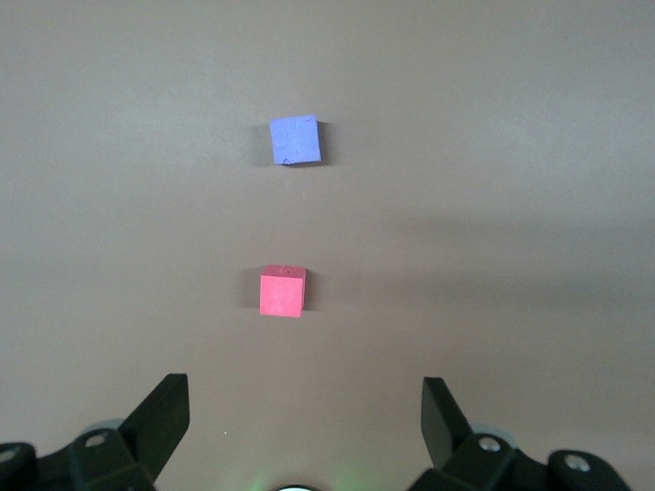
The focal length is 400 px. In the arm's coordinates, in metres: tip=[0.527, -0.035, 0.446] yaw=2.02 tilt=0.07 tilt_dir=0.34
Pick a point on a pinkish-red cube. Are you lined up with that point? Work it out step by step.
Pinkish-red cube: pixel (281, 292)
Spot straight below the gripper: (326, 243)
Gap right in the picture ~ -0.064 m
Gap up in the picture ~ -0.060 m
Picture right, in the arm's axes = (cos(yaw), sin(yaw)) = (cos(2.02), sin(2.02)) = (-0.434, 0.901)
Picture up, in the arm's axes = (-sin(yaw), cos(yaw)) = (-0.901, -0.434)
Move = gap right * picture right + gap up * picture up = -0.064 * (-0.434, 0.901) + (-0.060) * (-0.901, -0.434) = (0.082, -0.032) m
Goal = tip + move = (0.527, -0.035) + (0.082, -0.032) = (0.609, -0.067) m
Length of the move = sqrt(0.082**2 + (-0.032)**2) = 0.088 m
Lined up (within 0.02 m)? 0.088 >= 0.02, so no
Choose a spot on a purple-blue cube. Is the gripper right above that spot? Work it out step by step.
Purple-blue cube: pixel (295, 140)
Spot straight below the gripper: (326, 243)
Gap right in the picture ~ -0.037 m
Gap up in the picture ~ 0.148 m
Picture right, in the arm's axes = (cos(yaw), sin(yaw)) = (cos(2.02), sin(2.02)) = (-0.434, 0.901)
Picture up, in the arm's axes = (-sin(yaw), cos(yaw)) = (-0.901, -0.434)
Move = gap right * picture right + gap up * picture up = -0.037 * (-0.434, 0.901) + 0.148 * (-0.901, -0.434) = (-0.117, -0.098) m
Goal = tip + move = (0.527, -0.035) + (-0.117, -0.098) = (0.410, -0.133) m
Length of the move = sqrt((-0.117)**2 + (-0.098)**2) = 0.153 m
Lined up (within 0.02 m)? 0.153 >= 0.02, so no
